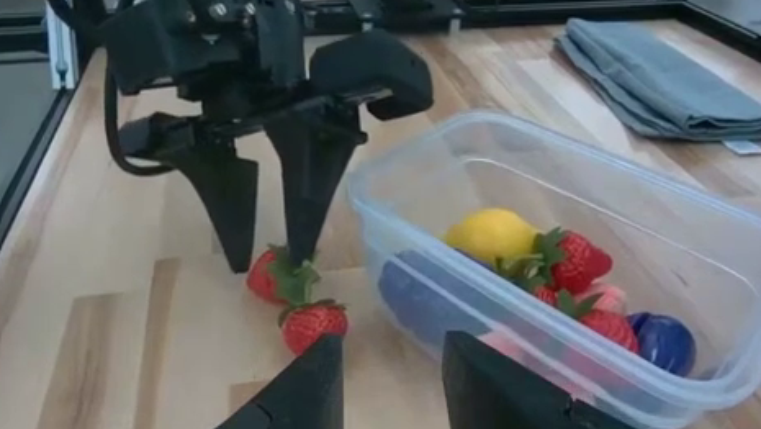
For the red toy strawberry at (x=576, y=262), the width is 4 centimetres.
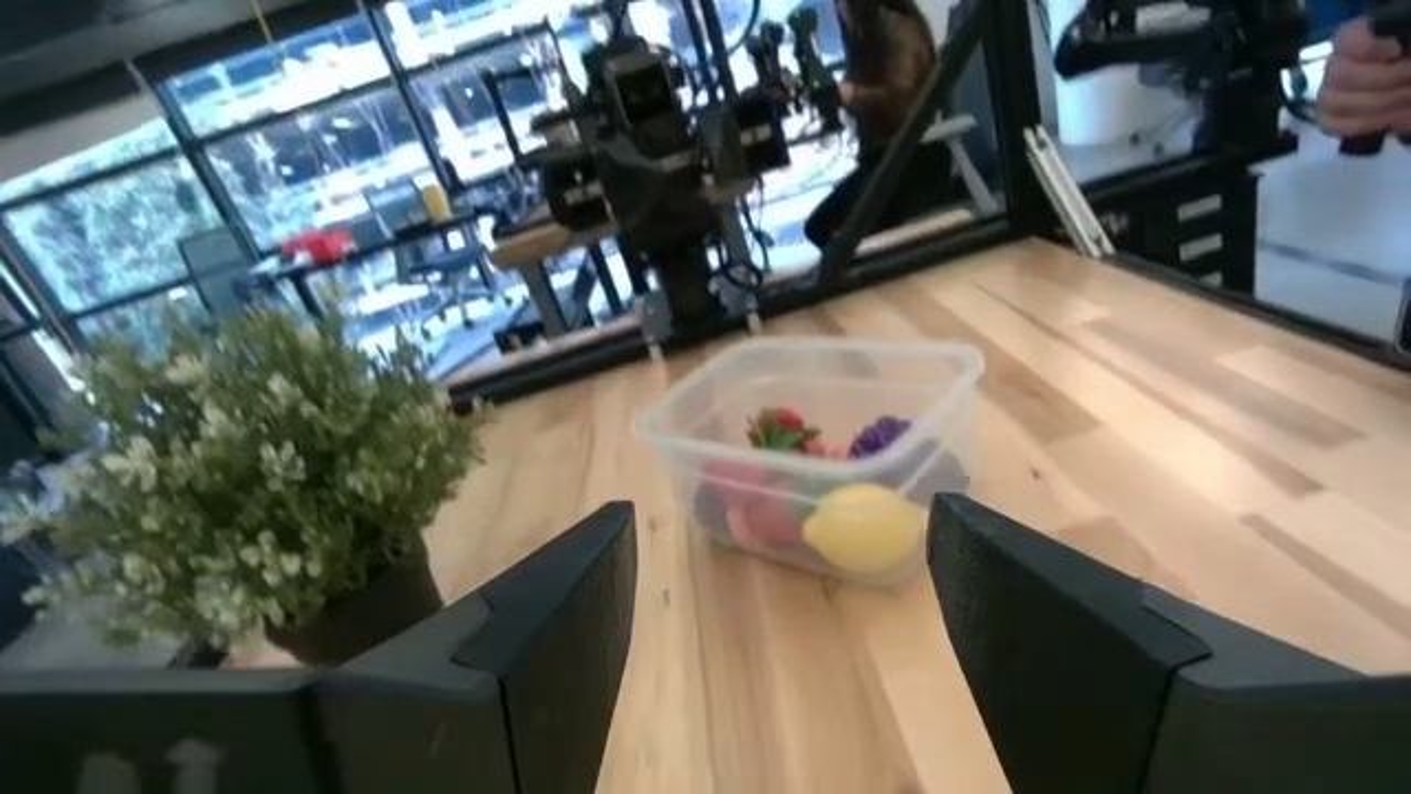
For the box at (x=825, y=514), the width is 18 centimetres.
